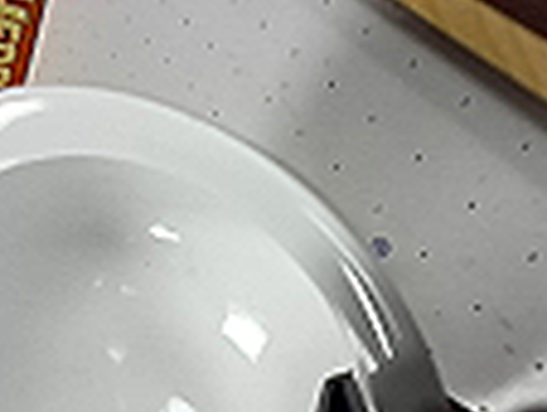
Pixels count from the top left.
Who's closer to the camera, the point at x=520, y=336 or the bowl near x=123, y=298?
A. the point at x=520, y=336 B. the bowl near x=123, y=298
A
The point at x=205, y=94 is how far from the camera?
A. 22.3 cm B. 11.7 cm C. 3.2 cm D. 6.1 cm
A
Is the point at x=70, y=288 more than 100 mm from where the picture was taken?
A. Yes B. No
A
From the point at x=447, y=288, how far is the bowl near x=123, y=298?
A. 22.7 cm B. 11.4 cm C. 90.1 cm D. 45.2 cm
B
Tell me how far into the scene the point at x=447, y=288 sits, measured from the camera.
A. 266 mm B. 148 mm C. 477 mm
B
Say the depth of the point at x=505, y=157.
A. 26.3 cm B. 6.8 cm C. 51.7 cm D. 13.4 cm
D
